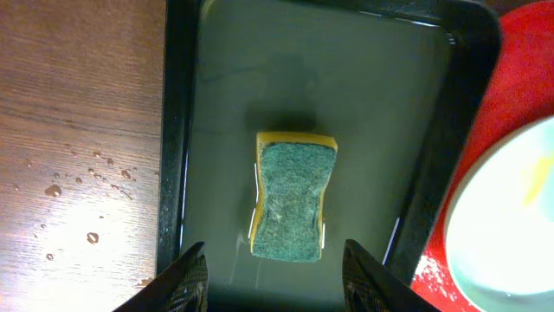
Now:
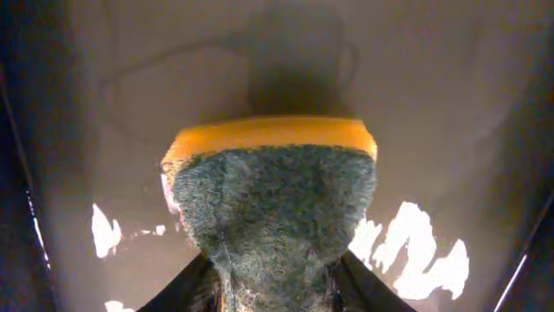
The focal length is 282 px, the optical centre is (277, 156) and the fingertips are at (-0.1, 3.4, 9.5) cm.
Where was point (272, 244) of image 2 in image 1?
[295, 178]
